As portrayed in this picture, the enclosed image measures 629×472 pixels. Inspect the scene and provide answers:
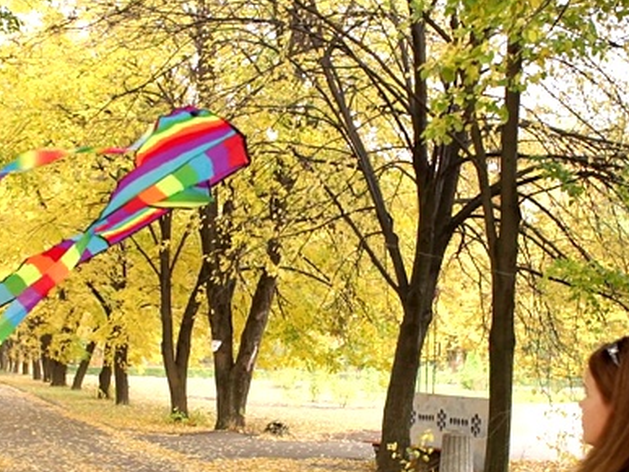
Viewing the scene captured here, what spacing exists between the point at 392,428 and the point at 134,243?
52.0ft

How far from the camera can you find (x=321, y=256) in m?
22.6

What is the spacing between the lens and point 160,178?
3202 mm

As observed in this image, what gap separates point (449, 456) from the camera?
15971 millimetres

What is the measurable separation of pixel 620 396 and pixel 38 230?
27131 millimetres

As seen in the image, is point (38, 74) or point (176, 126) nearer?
point (176, 126)

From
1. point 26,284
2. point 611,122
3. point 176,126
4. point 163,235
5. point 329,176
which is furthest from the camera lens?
point 163,235

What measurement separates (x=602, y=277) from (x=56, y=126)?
1318cm

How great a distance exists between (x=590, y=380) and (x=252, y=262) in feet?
56.1

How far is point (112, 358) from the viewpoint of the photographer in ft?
113

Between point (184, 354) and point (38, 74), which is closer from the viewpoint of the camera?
point (38, 74)

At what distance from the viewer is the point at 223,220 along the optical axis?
19.6 m

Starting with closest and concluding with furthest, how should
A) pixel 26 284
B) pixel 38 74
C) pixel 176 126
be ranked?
pixel 26 284 < pixel 176 126 < pixel 38 74

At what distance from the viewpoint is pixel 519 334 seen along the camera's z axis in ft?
55.2

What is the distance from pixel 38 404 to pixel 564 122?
989 inches

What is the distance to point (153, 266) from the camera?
28534mm

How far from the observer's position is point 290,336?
1025 inches

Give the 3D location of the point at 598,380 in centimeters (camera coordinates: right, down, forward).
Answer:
(65, 33, 239)

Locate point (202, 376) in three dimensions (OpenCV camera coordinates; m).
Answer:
(-8.04, 10.07, 73.93)

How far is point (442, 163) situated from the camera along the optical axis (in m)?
15.1

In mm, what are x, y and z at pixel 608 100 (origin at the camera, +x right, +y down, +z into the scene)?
(3981, -1837, 14231)

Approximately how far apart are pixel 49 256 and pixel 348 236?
57.3 ft

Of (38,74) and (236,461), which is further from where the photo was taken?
(38,74)
